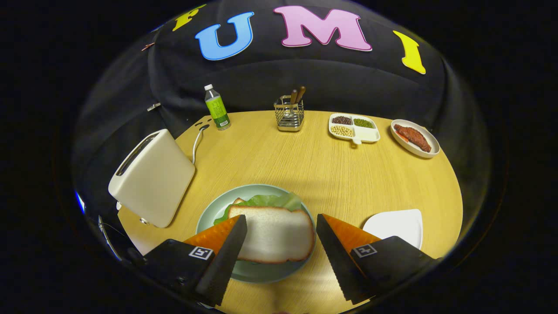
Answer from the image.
The pale green plate at 209,214 and the green-labelled bottle at 216,108: distance, in mm?
Answer: 418
Find the depth of the green-labelled bottle at 216,108. In mm, please.
Answer: 447
Depth estimate for the pale green plate at 209,214, please. In mm, please.
Answer: 216
Depth comparison between point 380,226 and point 298,170: which is farther?
Answer: point 298,170
Can you see whether point 284,175 or point 255,76 is farther from the camera?
Answer: point 255,76
Is point 173,178 nearer to the camera than point 261,135, or the other way round?
Answer: point 173,178
What is the true 3D distance from point 322,84 to point 261,135, in mm?
Answer: 343
